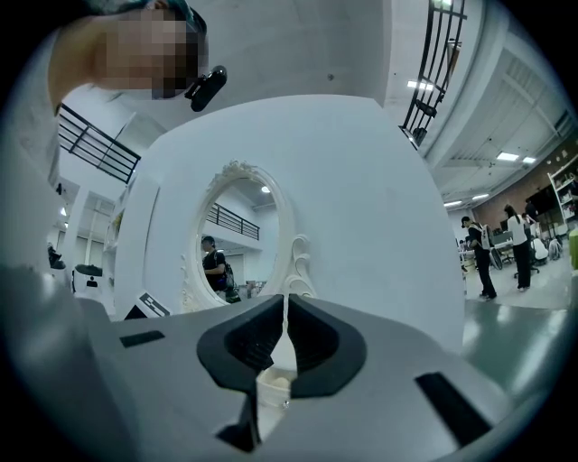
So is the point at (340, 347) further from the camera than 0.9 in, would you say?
yes
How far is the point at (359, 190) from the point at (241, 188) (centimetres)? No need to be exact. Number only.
53
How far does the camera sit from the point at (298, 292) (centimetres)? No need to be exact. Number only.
39
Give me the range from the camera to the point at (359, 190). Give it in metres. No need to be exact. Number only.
0.47
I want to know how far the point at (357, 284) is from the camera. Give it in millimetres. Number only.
381
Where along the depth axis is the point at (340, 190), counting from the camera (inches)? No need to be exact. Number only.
19
